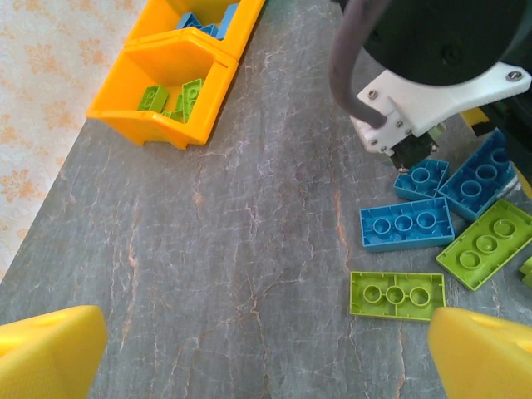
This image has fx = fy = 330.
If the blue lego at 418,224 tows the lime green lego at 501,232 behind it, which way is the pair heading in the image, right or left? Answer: Left
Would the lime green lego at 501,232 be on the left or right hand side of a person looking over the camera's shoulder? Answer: Right
